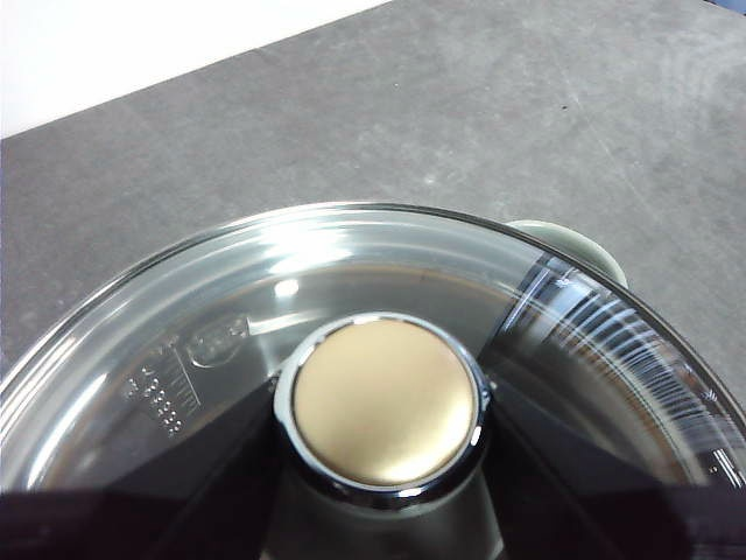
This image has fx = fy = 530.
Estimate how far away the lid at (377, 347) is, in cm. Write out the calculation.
Real span ≈ 20.3 cm
Edge pixels: (28, 352), (683, 343)
Span in the image = √((683 − 28)² + (352 − 343)²) = 655 px
Distance = focal length × real span ÷ span in the image = 530 × 20.3 ÷ 655 = 16.4 cm
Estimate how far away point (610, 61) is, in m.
0.594
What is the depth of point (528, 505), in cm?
9.2
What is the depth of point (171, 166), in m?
0.457
